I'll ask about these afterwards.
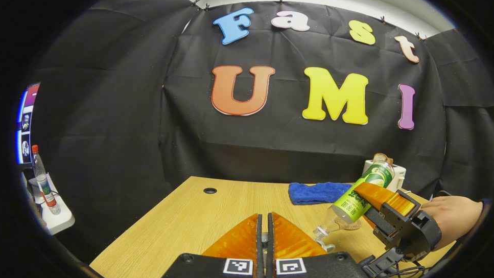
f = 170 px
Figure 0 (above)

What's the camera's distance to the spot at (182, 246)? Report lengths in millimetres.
254 millimeters
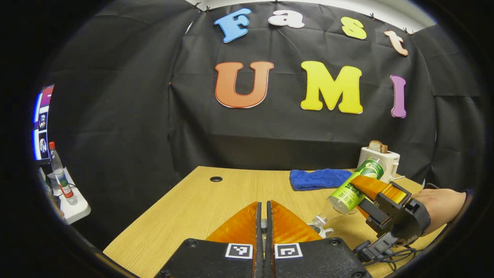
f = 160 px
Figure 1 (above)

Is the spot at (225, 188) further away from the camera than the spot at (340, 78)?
no
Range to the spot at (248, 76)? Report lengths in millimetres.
715 millimeters
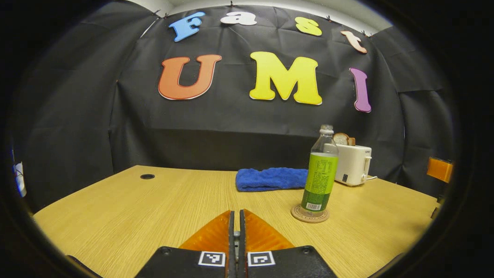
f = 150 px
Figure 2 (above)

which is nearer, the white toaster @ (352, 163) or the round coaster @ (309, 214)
the round coaster
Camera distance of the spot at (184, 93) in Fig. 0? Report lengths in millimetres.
750 millimeters
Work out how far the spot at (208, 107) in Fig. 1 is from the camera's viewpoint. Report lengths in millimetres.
740 millimeters
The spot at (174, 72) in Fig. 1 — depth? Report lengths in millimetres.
726 millimeters
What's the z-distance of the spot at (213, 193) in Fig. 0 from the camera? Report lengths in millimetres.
564 millimeters
